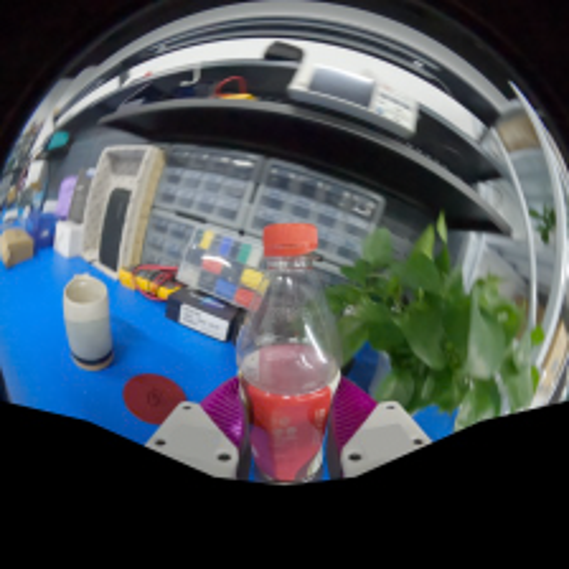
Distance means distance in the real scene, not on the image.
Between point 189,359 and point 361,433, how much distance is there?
0.313 meters

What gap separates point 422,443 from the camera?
0.173 ft

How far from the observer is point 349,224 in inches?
17.72

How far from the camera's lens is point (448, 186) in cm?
29.5

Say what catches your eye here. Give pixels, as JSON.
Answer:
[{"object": "capped water bottle", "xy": [288, 377]}, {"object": "white cup", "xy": [90, 321]}]

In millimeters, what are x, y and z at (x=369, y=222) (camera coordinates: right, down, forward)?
(180, -131, 443)

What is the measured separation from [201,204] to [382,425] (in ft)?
1.744

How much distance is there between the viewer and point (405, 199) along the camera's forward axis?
525 mm

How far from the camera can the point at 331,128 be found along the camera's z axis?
0.981 feet

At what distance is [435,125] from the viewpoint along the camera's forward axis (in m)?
0.333

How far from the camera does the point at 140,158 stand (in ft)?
1.453

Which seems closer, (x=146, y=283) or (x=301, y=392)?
(x=301, y=392)

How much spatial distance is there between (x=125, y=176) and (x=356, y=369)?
81.1cm

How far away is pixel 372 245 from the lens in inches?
12.89

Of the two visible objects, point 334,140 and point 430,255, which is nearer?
point 430,255

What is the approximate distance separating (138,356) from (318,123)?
18.44 inches

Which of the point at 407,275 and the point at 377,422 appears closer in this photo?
the point at 377,422

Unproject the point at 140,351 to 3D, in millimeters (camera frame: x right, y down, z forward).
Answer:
(-225, 107, 278)
